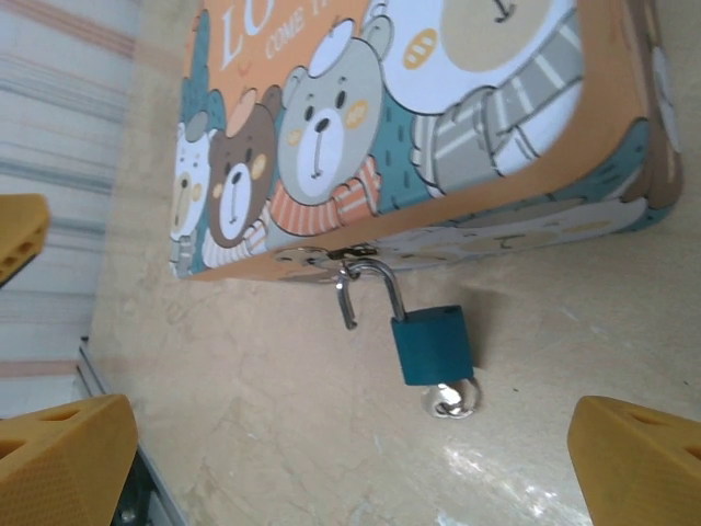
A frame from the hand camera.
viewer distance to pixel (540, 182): 0.075 m.
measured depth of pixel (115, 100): 0.683 m.
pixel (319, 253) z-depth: 0.127 m.
